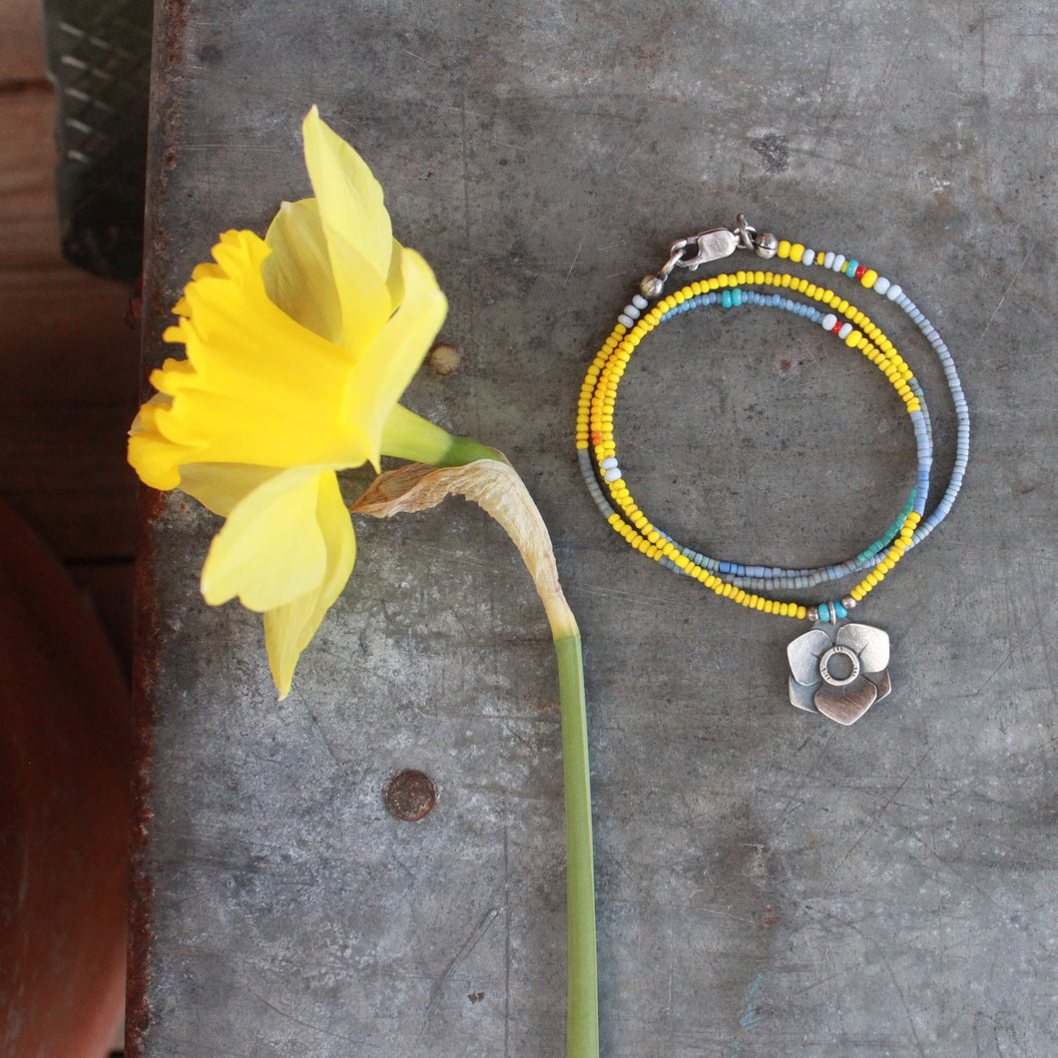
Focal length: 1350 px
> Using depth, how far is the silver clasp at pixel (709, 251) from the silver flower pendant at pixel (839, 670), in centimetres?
Close to 7.5 cm.
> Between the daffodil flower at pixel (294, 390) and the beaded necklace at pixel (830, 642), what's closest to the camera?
the daffodil flower
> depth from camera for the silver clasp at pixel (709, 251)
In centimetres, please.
22.9 cm or so.
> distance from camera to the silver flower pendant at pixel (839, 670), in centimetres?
23.2 cm.
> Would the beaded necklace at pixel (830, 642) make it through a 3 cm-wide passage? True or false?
False
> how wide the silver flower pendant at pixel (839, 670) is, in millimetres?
Probably around 17 mm.
